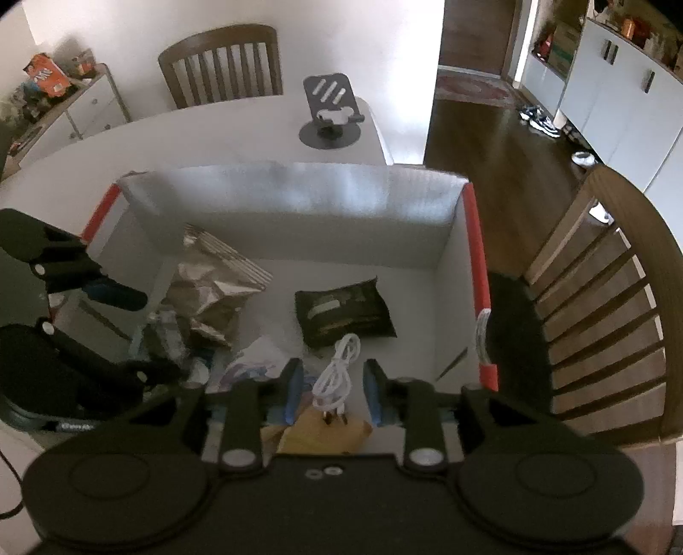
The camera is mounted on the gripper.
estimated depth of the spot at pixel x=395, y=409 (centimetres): 8.9
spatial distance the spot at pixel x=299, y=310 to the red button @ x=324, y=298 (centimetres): Red button not visible.
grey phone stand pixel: x=330, y=115
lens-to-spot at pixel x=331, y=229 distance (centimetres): 22.2
